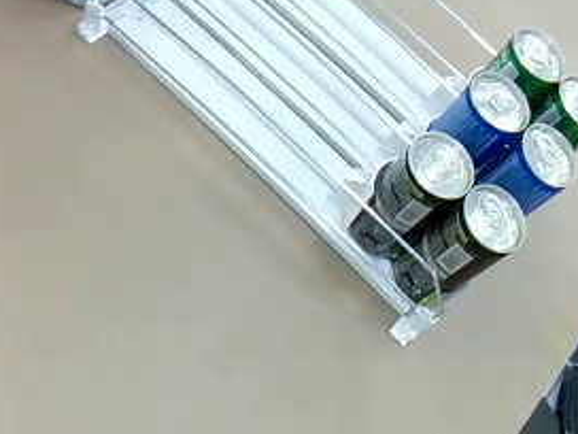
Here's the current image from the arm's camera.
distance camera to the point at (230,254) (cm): 59.7
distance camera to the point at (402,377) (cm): 60.4
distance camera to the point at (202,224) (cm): 59.9
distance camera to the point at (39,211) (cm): 55.8
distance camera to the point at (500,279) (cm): 67.6
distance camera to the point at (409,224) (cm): 56.5
